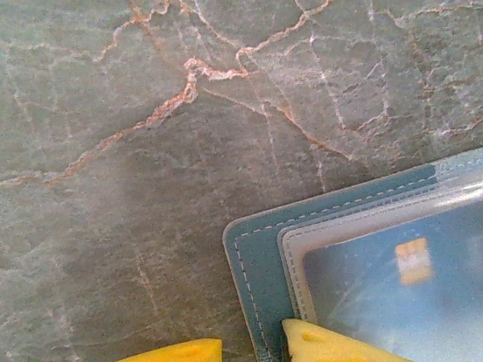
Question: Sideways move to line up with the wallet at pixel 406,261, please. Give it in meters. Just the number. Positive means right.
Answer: +0.044

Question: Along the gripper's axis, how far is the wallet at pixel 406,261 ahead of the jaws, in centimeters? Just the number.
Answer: 1.1

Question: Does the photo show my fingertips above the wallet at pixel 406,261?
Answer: no

